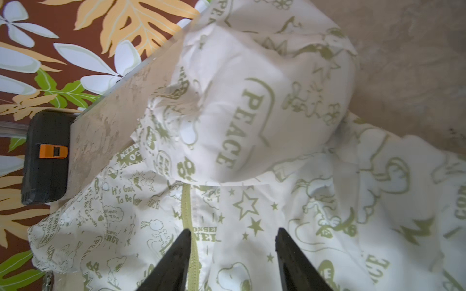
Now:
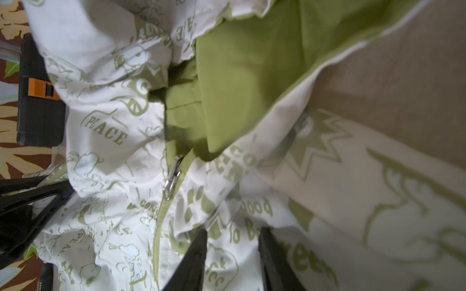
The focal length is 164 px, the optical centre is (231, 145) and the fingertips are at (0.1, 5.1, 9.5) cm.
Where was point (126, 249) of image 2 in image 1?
[154, 223]
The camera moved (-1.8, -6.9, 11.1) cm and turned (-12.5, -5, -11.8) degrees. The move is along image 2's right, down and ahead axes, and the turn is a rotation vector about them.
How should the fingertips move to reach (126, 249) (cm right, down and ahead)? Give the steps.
Same point in image 1: (154, 223)
Lens distortion: small
Without the rotation = (154, 223) rotated by (12.5, 5, 11.8) degrees = (166, 167)
Shift in y = 167 - 249 = -82 px
Pixels from centre = 167 - 145 = 22 px
Depth = (focal length * move down - pixels from centre * move ahead) / shift = (164 * (-6.9) - 22 * 11.1) / (-82) = (-1131.6 - 244.2) / (-82) = -1375.8 / (-82) = 16.8 cm
Right of the camera ~ -10.9 cm
Down from the camera ~ 10.0 cm
From the fingertips = (right, down, depth) - fingertips = (-10.9, 10.0, 16.8) - (0.1, 5.1, 9.5) = (-11.0, 4.9, 7.3) cm
Would the fingertips close on that exact spot? no
